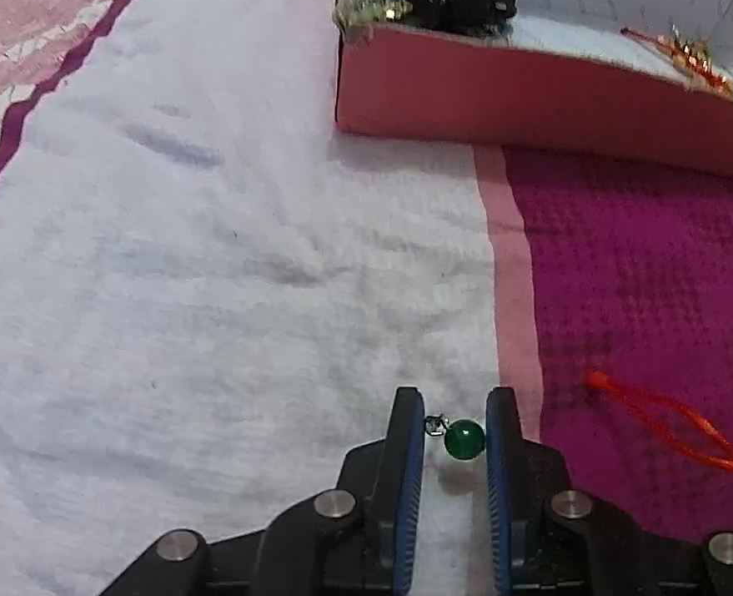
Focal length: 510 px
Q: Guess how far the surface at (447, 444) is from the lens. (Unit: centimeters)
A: 11.7cm
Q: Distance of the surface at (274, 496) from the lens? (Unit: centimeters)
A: 11.7cm
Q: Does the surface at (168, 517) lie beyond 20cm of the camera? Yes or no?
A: no
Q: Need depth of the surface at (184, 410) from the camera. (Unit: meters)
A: 0.125m
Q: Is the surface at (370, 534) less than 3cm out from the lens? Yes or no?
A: no
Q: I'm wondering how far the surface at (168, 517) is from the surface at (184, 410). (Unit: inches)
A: 1.1in
